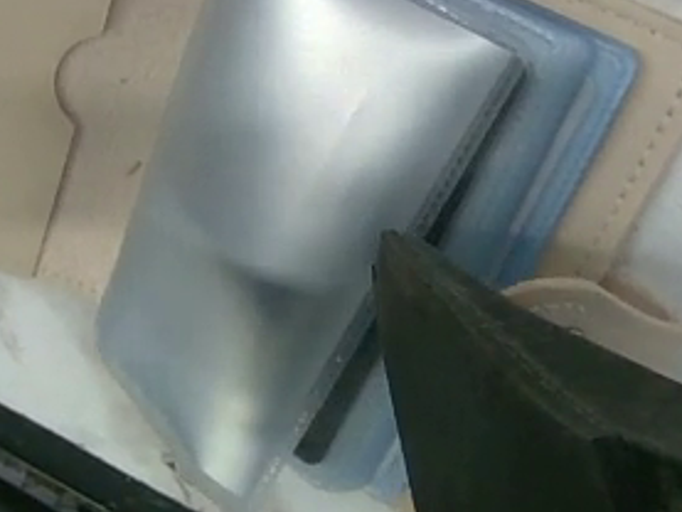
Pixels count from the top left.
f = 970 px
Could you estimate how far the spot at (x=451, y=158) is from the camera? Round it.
0.15 m
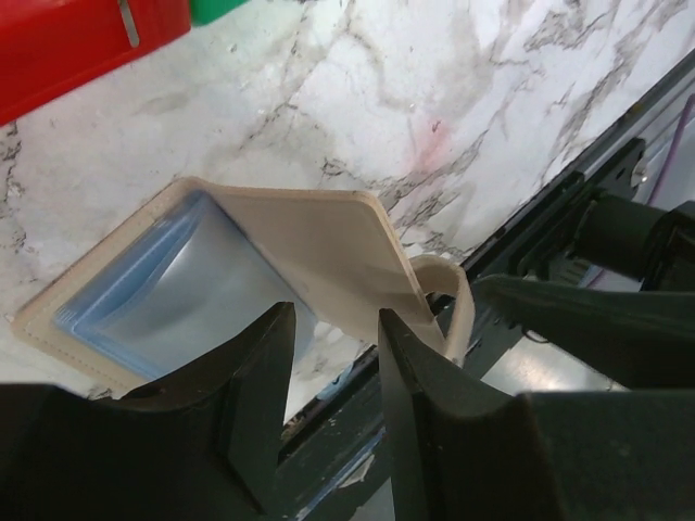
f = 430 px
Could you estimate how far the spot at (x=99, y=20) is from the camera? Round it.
0.09 m
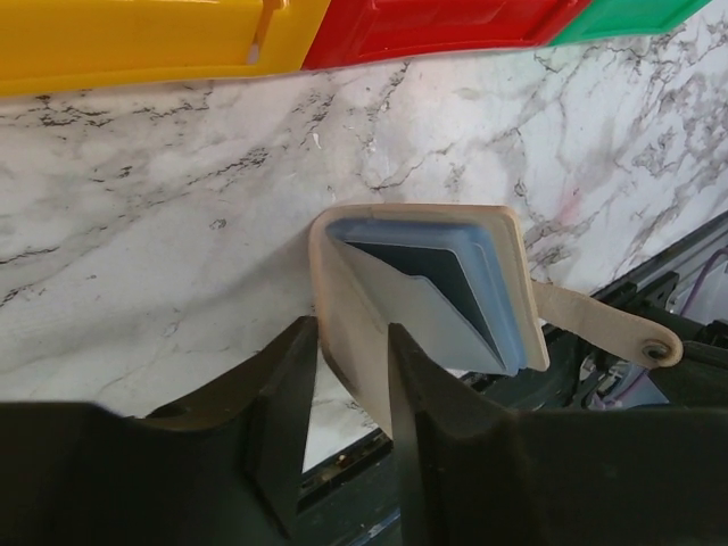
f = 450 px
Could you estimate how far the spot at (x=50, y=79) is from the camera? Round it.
0.10 m
